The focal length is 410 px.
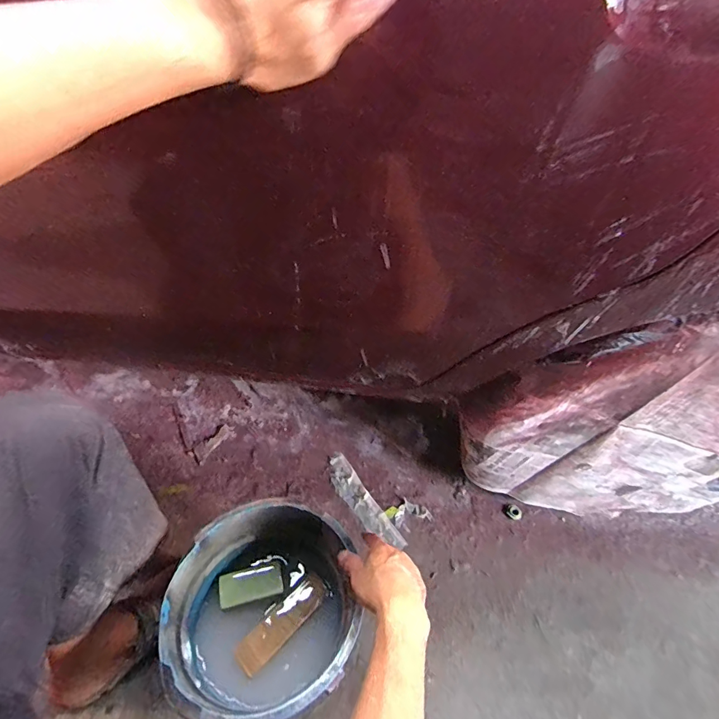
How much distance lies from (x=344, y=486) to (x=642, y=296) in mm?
685

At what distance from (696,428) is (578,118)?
1.855ft

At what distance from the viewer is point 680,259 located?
0.412 metres

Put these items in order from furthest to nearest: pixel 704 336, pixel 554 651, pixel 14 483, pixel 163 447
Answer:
pixel 163 447
pixel 554 651
pixel 704 336
pixel 14 483

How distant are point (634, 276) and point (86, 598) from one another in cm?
70.5

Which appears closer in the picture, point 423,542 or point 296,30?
point 296,30

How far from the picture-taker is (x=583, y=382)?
0.611 metres

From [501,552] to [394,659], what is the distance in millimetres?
507

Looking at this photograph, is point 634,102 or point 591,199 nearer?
point 634,102

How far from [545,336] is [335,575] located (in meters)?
0.490

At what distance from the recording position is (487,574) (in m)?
0.795

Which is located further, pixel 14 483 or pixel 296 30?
pixel 14 483

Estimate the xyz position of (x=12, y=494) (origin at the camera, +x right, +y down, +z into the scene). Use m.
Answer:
(-0.305, 0.119, 0.363)

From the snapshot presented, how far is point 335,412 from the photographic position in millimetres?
1068

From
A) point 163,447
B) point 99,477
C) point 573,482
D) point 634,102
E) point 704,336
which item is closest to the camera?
point 634,102

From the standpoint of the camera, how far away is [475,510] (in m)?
0.910

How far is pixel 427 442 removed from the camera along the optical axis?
101.4 centimetres

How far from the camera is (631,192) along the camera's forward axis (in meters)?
0.375

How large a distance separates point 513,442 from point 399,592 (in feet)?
1.292

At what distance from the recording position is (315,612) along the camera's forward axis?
641 mm

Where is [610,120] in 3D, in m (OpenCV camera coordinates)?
(0.206, -0.196, 0.339)

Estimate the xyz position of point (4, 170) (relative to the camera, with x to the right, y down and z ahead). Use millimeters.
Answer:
(-198, -105, 230)

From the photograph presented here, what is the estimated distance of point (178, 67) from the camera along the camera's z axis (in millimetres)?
257
